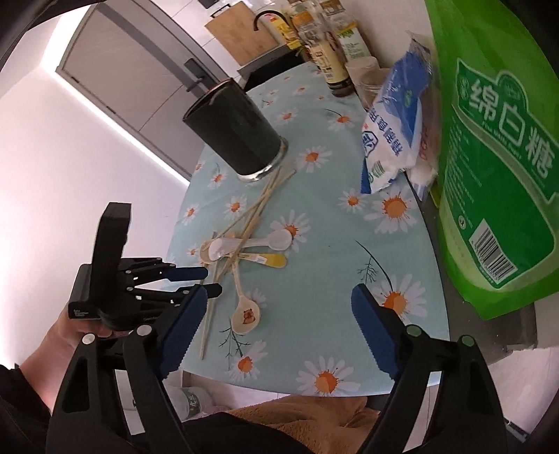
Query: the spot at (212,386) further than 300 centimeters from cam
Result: No.
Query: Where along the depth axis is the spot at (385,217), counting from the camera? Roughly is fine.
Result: 21 centimeters.
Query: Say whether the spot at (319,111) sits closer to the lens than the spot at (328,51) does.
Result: No.
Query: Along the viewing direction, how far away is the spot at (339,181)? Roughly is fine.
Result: 27 centimeters.
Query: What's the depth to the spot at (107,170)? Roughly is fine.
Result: 116 centimeters.
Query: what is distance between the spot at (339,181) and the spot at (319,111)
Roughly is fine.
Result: 21 centimeters.
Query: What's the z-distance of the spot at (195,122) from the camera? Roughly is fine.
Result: 28 centimeters.
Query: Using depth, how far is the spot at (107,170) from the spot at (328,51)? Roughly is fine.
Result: 161 centimeters.
